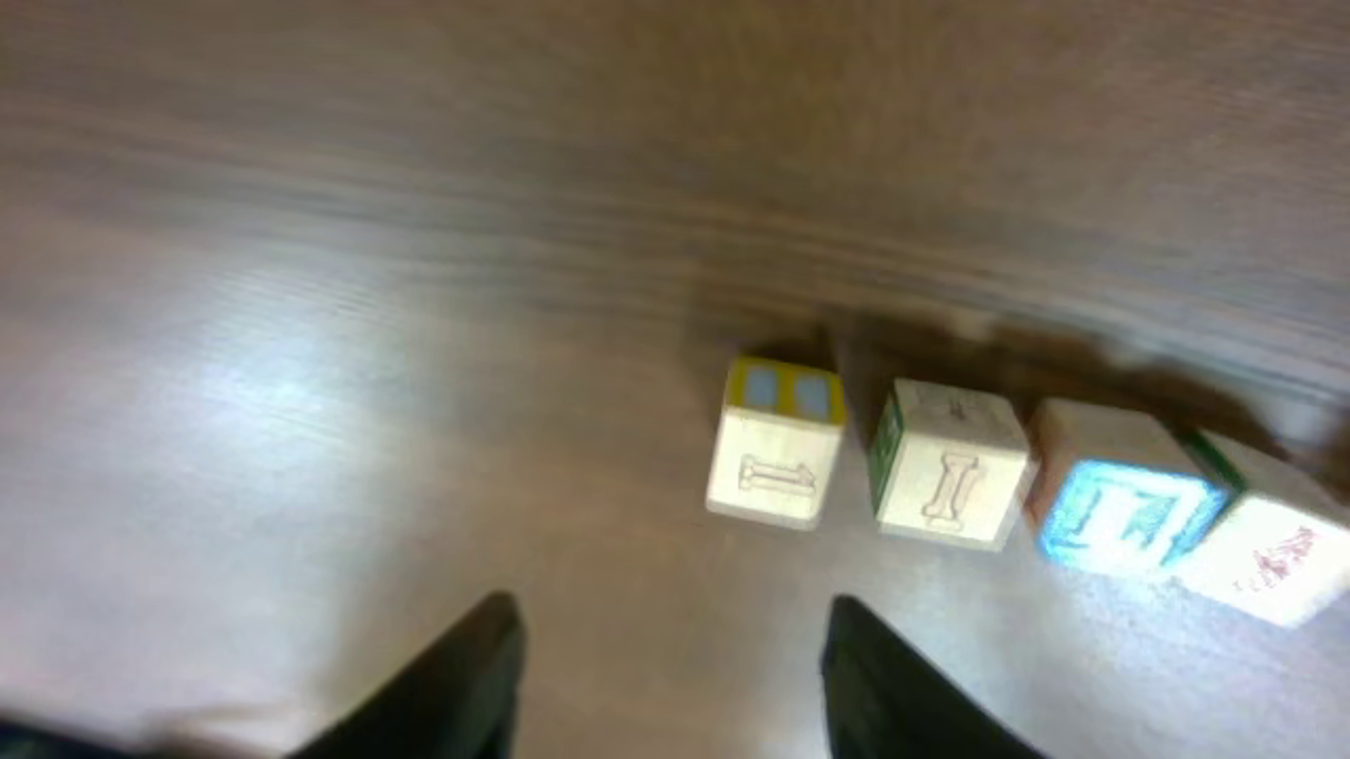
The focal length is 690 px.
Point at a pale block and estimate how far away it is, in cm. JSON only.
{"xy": [950, 460], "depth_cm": 17.2}
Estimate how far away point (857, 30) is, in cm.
16.0
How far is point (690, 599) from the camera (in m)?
0.249
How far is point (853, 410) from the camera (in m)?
0.203
